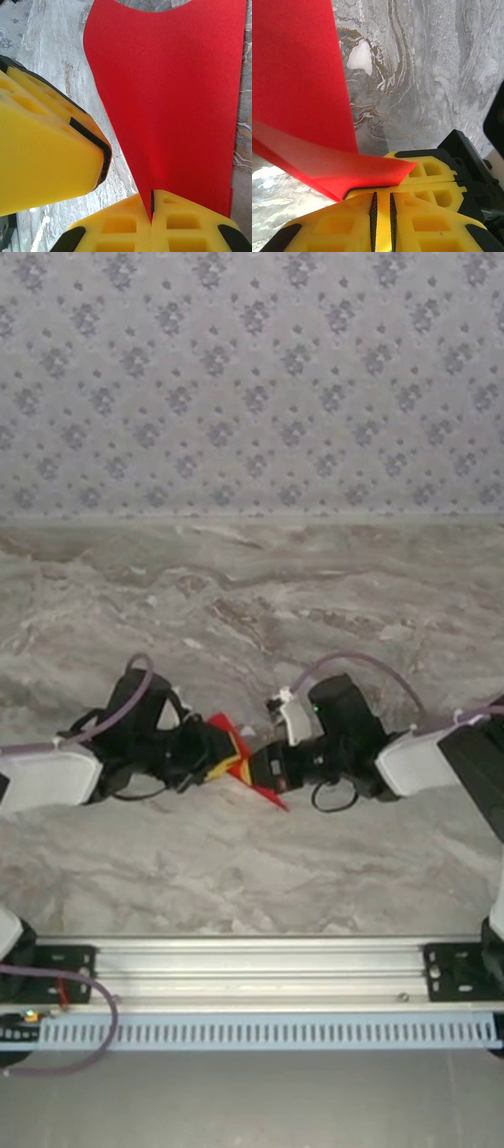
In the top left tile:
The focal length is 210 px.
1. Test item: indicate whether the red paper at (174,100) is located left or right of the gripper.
Right, I think.
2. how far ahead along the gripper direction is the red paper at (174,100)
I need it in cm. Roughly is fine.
4 cm.
